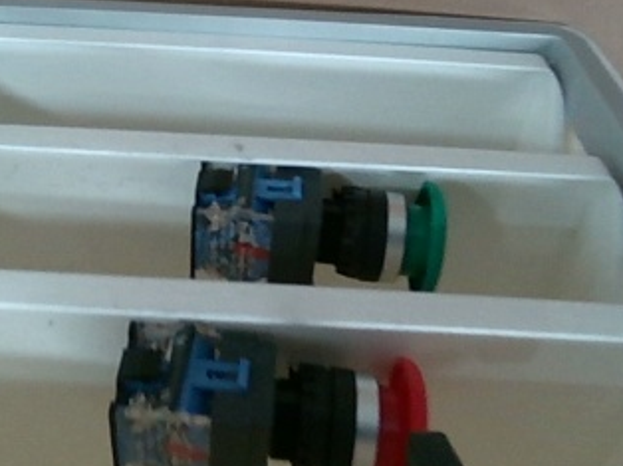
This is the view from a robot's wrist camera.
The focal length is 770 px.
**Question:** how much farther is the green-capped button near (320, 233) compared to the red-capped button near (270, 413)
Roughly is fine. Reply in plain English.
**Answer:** 5 centimeters farther.

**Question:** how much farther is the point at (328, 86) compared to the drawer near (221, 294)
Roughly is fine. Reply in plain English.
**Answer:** 10 centimeters farther.

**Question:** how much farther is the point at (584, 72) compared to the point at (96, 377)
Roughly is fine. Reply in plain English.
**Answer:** 9 centimeters farther.

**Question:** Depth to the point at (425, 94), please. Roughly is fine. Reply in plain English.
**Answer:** 30 centimeters from the camera.

